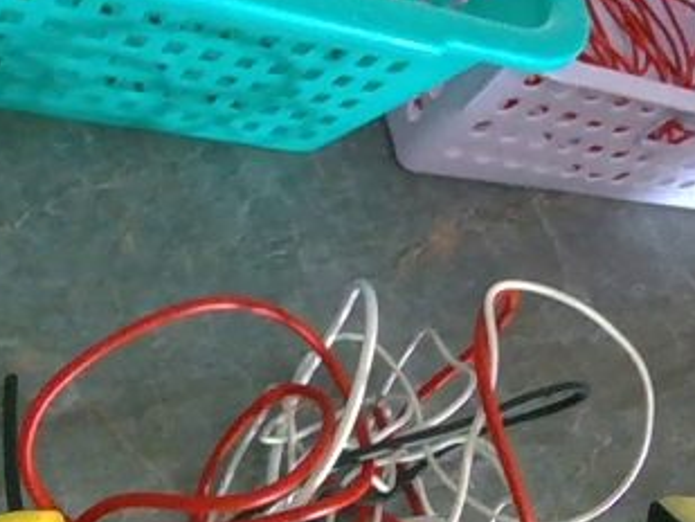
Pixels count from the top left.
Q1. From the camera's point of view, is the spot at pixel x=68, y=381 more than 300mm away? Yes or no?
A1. no

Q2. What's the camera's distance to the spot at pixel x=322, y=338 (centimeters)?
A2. It's 28.3cm away.

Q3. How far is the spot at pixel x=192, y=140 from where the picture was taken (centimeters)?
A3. Maybe 30.1cm.

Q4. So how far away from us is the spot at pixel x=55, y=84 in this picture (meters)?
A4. It's about 0.248m away.

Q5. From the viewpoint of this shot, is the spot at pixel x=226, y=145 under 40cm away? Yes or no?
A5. yes

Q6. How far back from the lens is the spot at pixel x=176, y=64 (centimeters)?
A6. The camera is 23.9cm from the spot at pixel x=176, y=64.

